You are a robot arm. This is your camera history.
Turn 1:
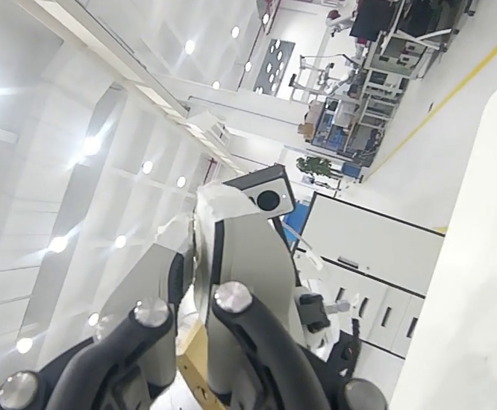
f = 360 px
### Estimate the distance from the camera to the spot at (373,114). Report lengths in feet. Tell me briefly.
Close to 20.7 feet.

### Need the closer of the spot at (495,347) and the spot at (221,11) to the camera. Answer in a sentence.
The spot at (495,347) is the nearer one.

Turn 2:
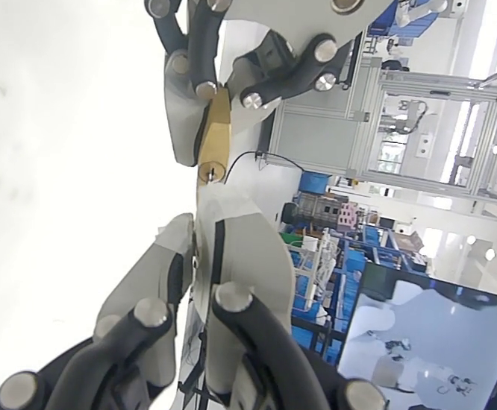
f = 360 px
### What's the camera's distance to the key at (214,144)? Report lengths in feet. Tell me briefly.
0.5 feet.

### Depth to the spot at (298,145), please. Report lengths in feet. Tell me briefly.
Approximately 11.0 feet.

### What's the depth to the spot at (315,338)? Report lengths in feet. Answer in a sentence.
The spot at (315,338) sits about 8.1 feet away.

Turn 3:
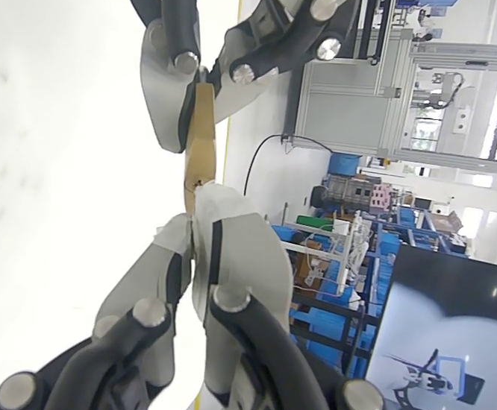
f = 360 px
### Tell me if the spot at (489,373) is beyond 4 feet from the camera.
Yes.

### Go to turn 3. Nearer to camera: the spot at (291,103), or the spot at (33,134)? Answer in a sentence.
The spot at (33,134) is the nearer one.

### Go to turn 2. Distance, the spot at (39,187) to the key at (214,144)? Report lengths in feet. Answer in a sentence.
My estimate is 0.5 feet.

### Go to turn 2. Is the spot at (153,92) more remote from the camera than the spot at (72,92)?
Yes.

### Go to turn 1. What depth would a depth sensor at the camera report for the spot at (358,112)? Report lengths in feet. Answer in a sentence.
I'd say 20.7 feet.

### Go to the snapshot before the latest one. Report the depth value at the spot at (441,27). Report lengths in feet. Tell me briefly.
About 20.9 feet.

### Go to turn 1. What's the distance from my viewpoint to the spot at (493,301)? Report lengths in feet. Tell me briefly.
Close to 1.3 feet.

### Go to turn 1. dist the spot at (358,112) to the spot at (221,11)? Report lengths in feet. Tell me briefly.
Close to 9.0 feet.

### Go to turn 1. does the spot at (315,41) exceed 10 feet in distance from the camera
Yes.

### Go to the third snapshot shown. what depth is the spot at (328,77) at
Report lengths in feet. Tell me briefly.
Close to 10.4 feet.

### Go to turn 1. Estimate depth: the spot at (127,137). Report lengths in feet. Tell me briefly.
14.5 feet or so.

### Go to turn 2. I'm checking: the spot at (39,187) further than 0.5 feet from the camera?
Yes.

